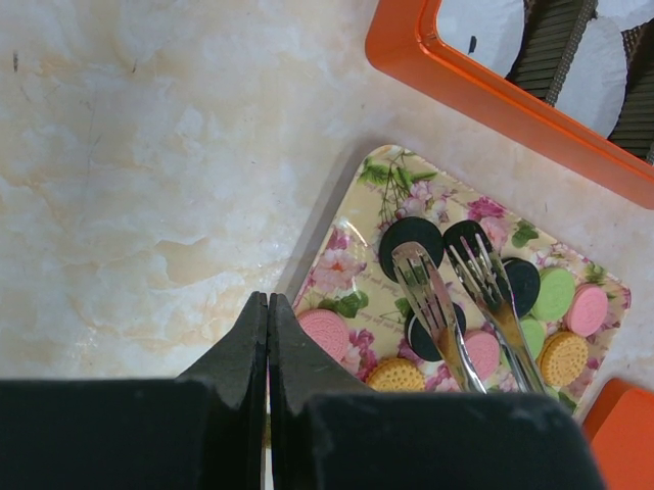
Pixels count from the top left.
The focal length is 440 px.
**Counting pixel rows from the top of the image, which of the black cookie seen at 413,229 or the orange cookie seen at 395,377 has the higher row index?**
the orange cookie

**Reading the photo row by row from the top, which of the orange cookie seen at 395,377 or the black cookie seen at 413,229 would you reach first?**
the black cookie

